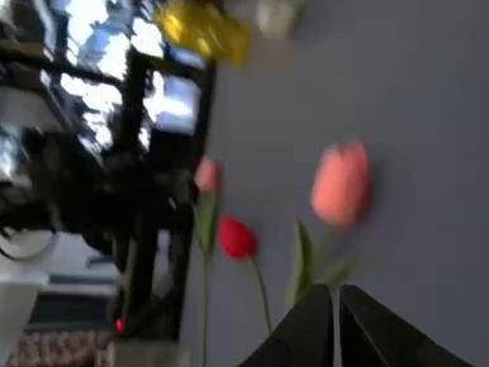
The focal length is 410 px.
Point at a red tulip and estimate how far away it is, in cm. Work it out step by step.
Location: (236, 236)
Opposite edges: (237, 220), (237, 260)
Apparent span = 260 - 220 = 40 px
Actual span ≈ 4.1 cm
Distance = focal length · actual span / apparent span = 410 · 4.1 / 40 = 42.0 cm
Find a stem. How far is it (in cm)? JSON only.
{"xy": [259, 277], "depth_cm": 41.5}
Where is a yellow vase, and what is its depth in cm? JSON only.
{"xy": [205, 32], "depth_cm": 54.2}
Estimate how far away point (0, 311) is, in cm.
474.9
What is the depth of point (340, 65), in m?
0.314
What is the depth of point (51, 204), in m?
0.493
